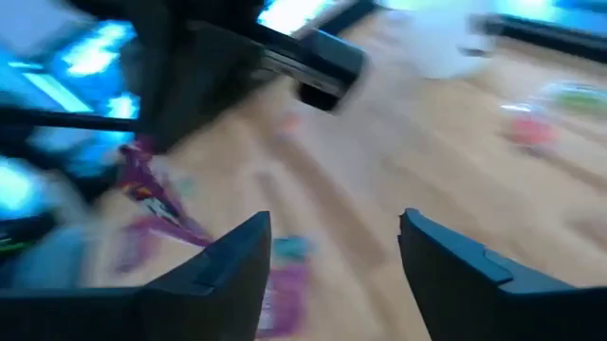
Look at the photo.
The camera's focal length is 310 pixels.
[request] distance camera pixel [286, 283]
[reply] 33.4 centimeters
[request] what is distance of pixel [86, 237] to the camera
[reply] 55.2 centimeters
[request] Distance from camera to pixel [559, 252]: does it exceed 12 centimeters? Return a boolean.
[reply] true
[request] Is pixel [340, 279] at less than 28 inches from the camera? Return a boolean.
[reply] true
